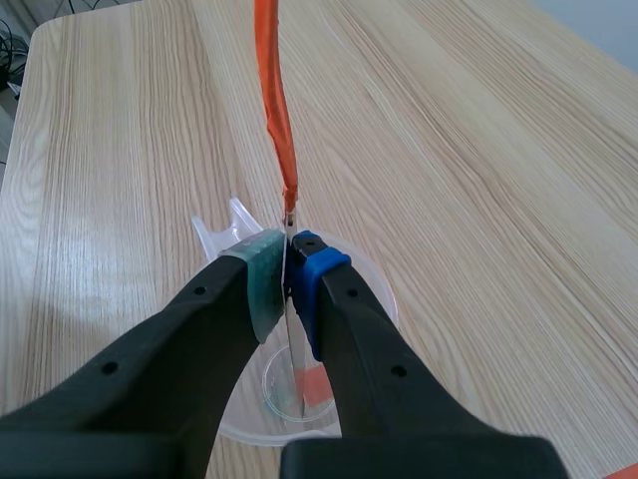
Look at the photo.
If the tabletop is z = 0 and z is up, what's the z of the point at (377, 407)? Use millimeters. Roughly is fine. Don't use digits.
one hundred seventy-six millimetres
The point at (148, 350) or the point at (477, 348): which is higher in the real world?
the point at (148, 350)
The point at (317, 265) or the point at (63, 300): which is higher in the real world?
the point at (317, 265)
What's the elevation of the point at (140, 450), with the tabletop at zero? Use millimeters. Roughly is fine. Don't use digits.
one hundred ninety millimetres
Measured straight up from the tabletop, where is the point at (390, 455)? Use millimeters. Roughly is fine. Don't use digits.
one hundred eighty-nine millimetres
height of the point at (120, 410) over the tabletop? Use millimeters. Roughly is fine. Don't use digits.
one hundred seventy-nine millimetres
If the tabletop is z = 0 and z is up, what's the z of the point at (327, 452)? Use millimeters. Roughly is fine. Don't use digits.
one hundred ninety millimetres
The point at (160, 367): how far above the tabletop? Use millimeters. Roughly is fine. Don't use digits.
one hundred seventy-two millimetres
